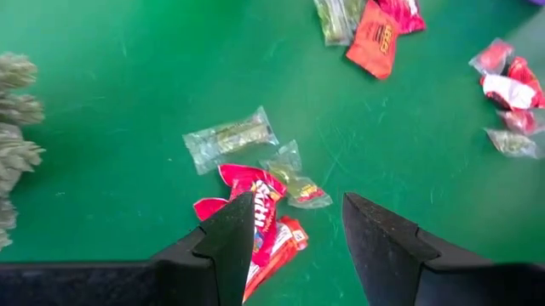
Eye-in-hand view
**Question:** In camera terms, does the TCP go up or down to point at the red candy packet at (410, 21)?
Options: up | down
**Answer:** up

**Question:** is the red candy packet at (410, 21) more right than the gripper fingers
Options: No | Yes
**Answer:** Yes

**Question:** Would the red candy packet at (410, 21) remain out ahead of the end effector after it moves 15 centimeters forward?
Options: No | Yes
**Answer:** Yes

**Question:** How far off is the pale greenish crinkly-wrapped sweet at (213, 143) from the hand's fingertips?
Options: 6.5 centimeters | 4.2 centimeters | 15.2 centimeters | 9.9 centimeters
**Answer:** 15.2 centimeters

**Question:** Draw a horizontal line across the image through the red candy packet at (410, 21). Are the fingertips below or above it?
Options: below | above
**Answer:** below

